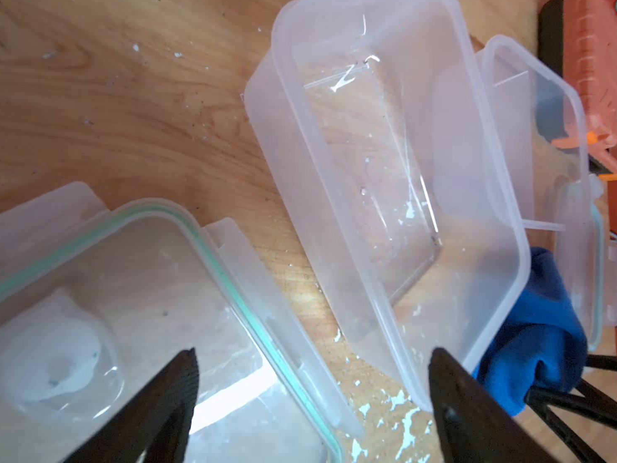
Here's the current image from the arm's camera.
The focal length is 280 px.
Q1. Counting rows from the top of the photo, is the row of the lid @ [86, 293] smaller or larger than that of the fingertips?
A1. Smaller.

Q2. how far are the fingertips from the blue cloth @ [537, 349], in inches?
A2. 9.0 inches.

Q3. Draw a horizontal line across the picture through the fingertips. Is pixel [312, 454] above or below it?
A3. Below.

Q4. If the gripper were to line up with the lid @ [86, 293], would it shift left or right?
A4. Left.

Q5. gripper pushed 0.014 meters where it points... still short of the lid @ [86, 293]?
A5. Yes.

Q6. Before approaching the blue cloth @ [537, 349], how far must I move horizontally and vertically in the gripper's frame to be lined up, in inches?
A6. Right by 7.1 inches and down by 4.3 inches.

